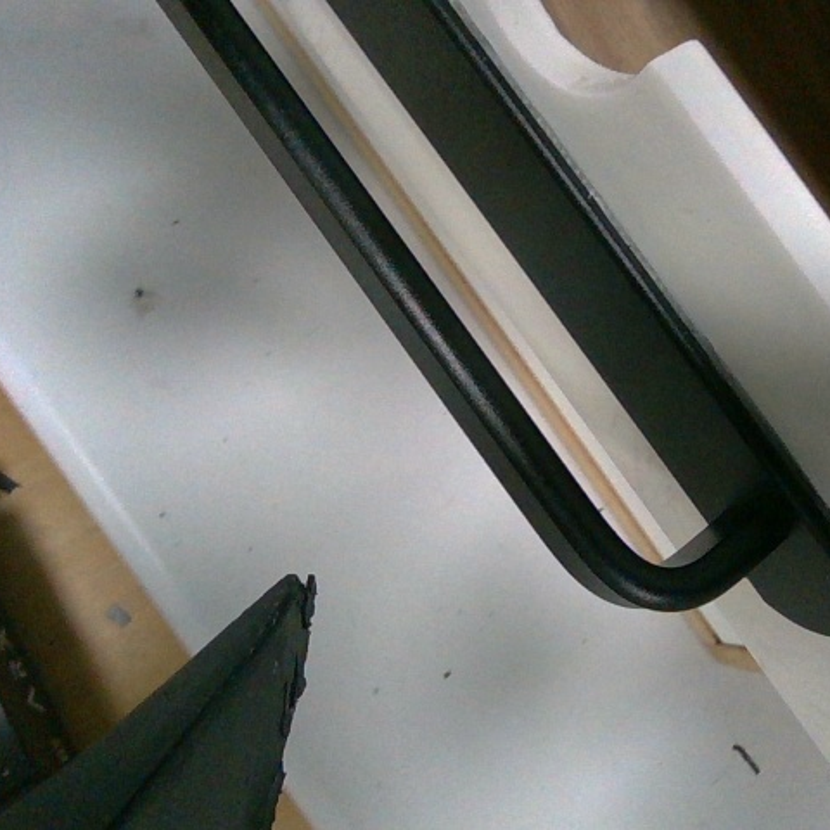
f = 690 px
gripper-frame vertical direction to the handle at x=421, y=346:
up
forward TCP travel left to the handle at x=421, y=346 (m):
0.009
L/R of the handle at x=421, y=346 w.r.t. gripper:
left
